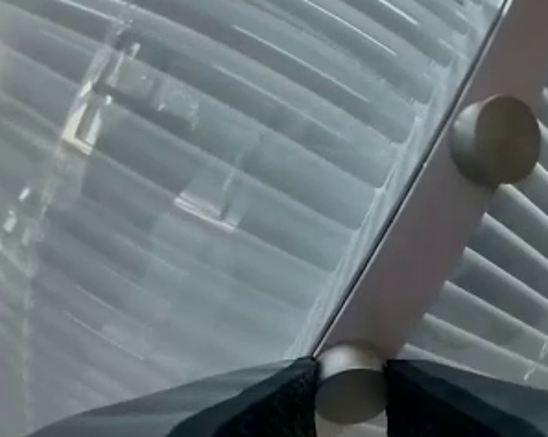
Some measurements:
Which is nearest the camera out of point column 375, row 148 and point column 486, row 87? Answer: Point column 486, row 87
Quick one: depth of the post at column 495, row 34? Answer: 3.1 in
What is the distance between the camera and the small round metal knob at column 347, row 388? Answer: 3.4 in
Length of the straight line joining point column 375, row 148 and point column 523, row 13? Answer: 3.5 in
